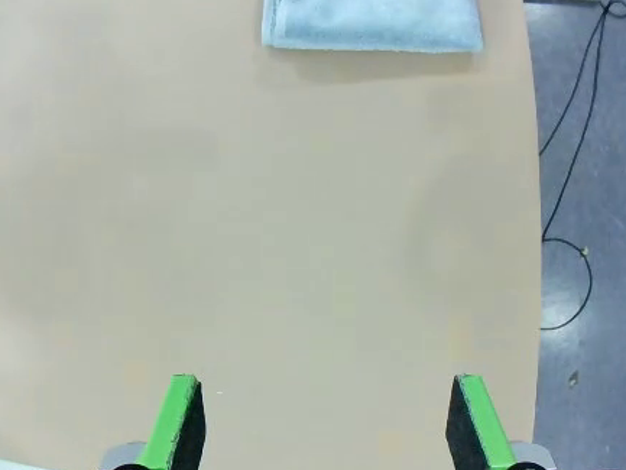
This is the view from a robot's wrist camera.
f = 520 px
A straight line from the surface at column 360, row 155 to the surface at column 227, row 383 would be 8.9 in long.
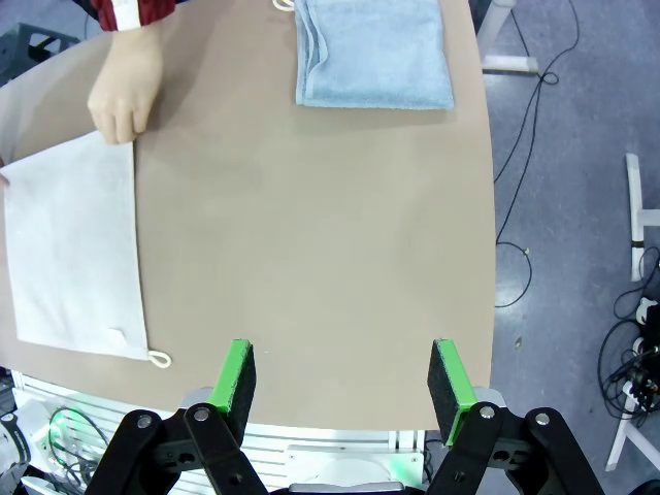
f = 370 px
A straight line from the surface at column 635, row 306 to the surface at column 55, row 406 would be 78.2 in long.
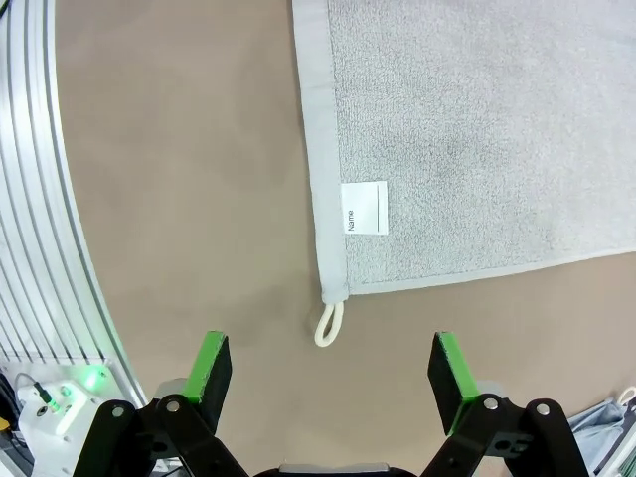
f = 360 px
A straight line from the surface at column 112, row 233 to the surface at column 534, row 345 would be 13.3 in long.
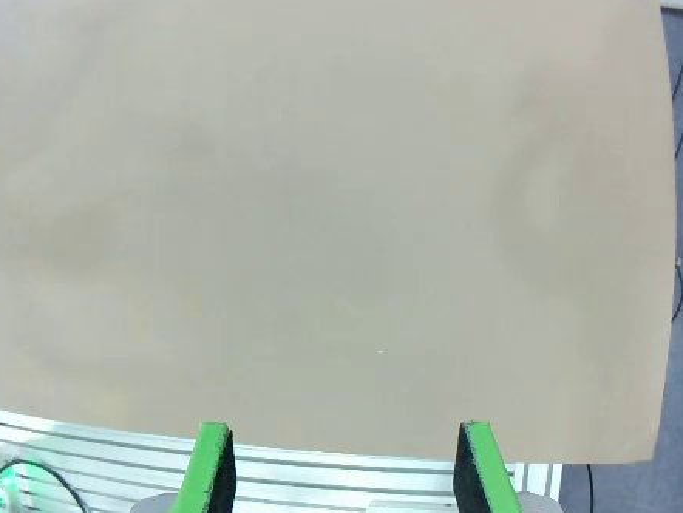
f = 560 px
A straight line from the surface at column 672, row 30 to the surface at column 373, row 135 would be 47.4 in long.
